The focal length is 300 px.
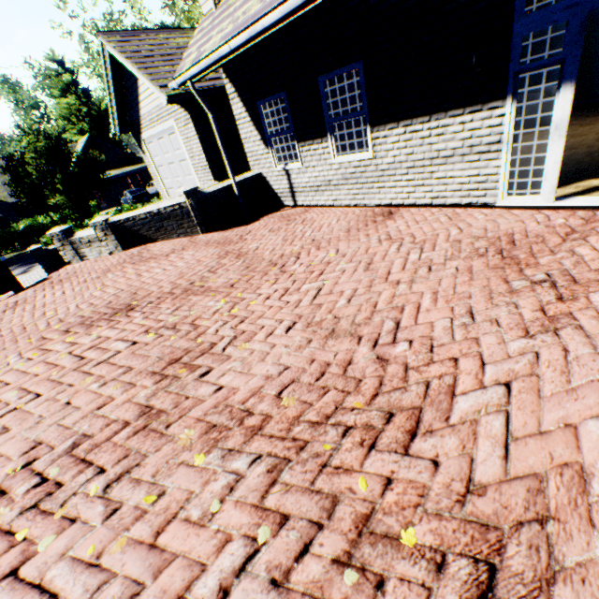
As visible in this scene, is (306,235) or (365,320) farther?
(306,235)

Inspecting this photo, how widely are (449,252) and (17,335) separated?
6.61 m

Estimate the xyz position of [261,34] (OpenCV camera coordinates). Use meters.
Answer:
(-0.60, -4.22, 4.77)

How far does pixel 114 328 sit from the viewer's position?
13.7ft

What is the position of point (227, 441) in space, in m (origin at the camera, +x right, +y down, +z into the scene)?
(-0.55, 1.08, 2.29)

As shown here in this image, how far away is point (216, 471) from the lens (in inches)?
82.4

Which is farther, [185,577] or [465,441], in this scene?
[465,441]

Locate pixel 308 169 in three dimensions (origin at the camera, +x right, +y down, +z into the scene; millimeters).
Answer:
(218, -3172, 7328)

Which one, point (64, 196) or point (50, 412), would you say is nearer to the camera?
point (50, 412)

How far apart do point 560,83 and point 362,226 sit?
319 centimetres

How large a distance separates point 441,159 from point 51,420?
6456mm

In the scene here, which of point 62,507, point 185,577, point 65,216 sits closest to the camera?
point 185,577

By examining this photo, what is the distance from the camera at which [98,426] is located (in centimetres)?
267

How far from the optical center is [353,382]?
8.34 feet

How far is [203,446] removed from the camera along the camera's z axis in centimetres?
229

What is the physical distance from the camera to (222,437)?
232cm

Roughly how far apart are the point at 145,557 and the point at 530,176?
301 inches

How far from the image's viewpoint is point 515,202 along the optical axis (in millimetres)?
4781

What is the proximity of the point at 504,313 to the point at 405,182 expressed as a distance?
384 centimetres

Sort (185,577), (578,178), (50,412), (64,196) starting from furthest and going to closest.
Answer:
(64,196) → (578,178) → (50,412) → (185,577)

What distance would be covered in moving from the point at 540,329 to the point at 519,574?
6.22 feet

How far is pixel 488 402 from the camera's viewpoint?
83.4 inches

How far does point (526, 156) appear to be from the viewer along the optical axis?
6844 millimetres
